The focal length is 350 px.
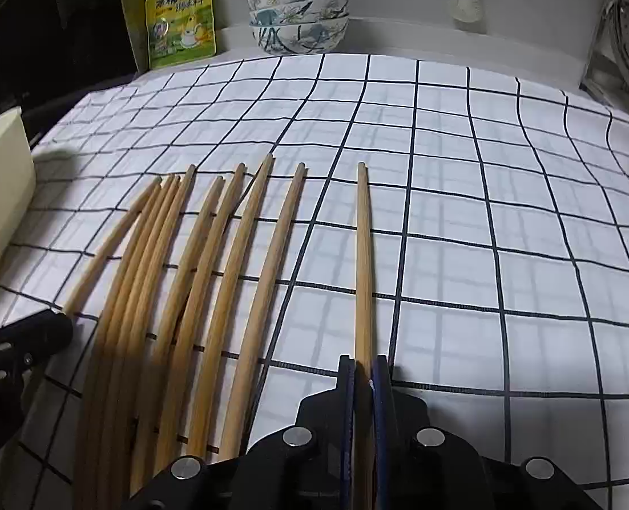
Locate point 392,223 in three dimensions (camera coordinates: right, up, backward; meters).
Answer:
(0.039, 0.017, -0.175)

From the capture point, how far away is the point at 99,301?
15.8 cm

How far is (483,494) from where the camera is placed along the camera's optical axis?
48 mm

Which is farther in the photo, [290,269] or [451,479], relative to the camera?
[290,269]

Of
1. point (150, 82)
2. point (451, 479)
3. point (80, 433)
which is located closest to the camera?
point (451, 479)

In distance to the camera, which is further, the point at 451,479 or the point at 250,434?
the point at 250,434

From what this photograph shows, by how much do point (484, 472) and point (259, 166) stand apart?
0.20 m

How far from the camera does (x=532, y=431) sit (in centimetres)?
9.8

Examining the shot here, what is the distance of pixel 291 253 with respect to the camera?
167 millimetres

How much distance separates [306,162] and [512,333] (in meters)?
0.16

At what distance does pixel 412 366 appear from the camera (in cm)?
12.3

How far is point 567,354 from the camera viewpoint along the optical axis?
0.377ft

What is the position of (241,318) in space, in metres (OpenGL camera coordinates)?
(-0.031, -0.026, -0.144)

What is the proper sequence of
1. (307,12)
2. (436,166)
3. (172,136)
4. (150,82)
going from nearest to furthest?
1. (436,166)
2. (172,136)
3. (307,12)
4. (150,82)

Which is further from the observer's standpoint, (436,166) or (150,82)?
(150,82)

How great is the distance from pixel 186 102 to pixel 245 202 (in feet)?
0.65

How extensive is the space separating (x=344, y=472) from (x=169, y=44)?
23.20 inches

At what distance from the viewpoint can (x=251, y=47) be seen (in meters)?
0.46

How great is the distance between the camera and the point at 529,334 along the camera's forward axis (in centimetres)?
12.4

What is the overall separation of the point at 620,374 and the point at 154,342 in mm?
207

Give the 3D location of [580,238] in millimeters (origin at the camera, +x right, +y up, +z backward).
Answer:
(149, 13, -157)

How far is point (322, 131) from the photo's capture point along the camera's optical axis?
0.24 m

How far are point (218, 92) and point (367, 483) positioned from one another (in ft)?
1.13
